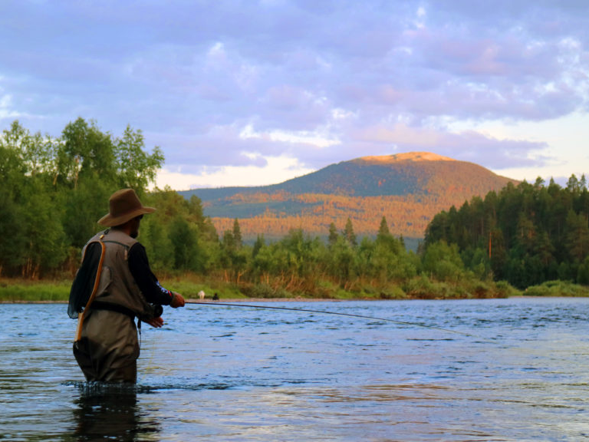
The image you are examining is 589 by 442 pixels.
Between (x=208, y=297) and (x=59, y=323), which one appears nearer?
(x=59, y=323)

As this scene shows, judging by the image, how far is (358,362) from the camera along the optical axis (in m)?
14.0

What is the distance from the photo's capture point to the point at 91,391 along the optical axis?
778 cm

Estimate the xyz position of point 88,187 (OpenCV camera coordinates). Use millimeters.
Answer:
(-17717, -2868, 68233)

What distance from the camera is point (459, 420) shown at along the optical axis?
283 inches

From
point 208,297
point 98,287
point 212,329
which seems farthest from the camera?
point 208,297

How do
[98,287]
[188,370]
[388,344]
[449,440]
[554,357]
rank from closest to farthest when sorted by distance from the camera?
1. [449,440]
2. [98,287]
3. [188,370]
4. [554,357]
5. [388,344]

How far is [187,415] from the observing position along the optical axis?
7.41m

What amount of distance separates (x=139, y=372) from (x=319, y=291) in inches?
2597

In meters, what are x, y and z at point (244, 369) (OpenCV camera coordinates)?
(-0.80, 2.36, 12.63)

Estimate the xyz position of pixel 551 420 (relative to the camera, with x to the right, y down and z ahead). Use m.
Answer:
(2.35, 1.83, 7.28)

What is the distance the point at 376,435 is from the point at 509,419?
1.64 meters

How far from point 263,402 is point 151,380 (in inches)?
101

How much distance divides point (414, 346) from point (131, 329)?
11.8 metres

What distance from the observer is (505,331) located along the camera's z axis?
2541 centimetres

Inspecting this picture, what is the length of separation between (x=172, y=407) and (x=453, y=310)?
4447 centimetres

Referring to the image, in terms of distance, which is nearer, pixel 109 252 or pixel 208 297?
pixel 109 252

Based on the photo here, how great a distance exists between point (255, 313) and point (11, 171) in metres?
34.1

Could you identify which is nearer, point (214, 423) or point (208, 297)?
point (214, 423)

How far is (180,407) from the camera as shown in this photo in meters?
7.96

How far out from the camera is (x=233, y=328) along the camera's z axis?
26592 millimetres

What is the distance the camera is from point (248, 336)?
72.7 feet

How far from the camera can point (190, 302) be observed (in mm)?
8124
